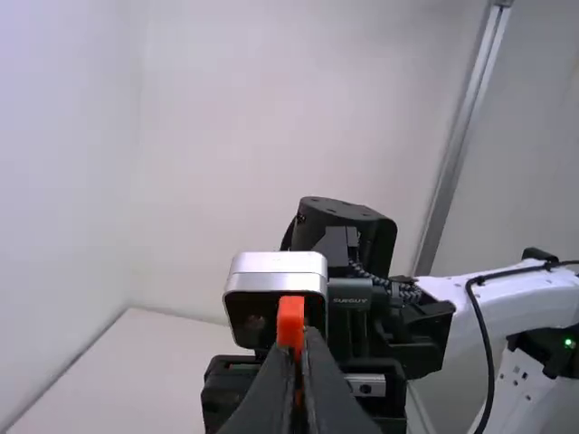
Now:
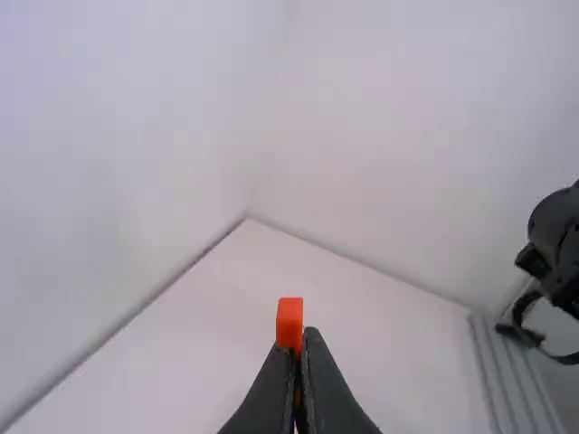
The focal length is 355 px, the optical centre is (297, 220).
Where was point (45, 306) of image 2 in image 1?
out of view
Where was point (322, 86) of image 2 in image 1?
[178, 170]
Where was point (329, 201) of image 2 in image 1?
[208, 276]
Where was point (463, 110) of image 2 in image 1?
[307, 175]
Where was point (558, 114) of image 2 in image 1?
[381, 168]
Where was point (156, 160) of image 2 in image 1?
out of view
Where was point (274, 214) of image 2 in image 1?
[156, 300]
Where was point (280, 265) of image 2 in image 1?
[163, 354]
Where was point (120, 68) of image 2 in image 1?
out of view
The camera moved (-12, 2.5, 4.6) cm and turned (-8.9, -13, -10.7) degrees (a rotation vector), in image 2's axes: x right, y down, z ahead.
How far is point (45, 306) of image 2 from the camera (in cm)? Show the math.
Same point in image 1: out of view, so can't triangulate
Depth by eye ≈ 44.5 cm
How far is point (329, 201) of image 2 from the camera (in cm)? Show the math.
Same point in image 1: (208, 276)
Lens distortion: small
Corrected for the turn = (208, 276) rotated by (8.9, 13, 10.7) degrees = (287, 210)
Shift in x = 287 − 329 = -42 px
Pixels from centre = 287 − 297 = -10 px
Depth = (focal length × move right − pixels from centre × move ahead) ÷ shift = (355 × (-12) − (-10) × 4.6) ÷ (-42) = (-4260 − (-46)) ÷ (-42) = -4214 ÷ (-42) = 100.3 cm
